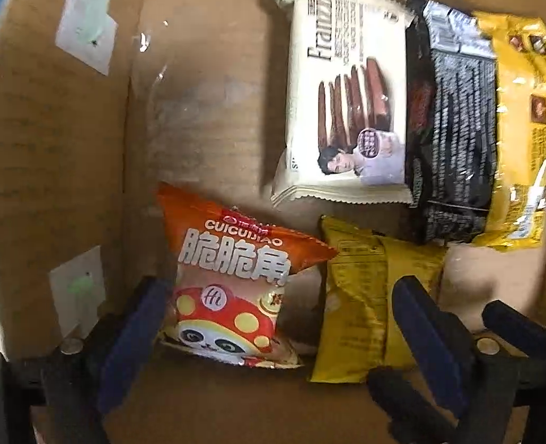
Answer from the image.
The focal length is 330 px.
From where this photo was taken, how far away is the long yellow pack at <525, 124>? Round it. 14 cm
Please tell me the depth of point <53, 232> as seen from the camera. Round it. 10 cm
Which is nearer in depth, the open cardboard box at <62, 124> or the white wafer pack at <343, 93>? the open cardboard box
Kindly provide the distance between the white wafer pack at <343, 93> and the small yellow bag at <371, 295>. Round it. 10 cm
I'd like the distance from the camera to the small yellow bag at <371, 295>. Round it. 15 cm
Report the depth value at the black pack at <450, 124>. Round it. 14 cm
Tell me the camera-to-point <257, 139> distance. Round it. 16 cm
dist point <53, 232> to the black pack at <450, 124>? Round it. 18 cm
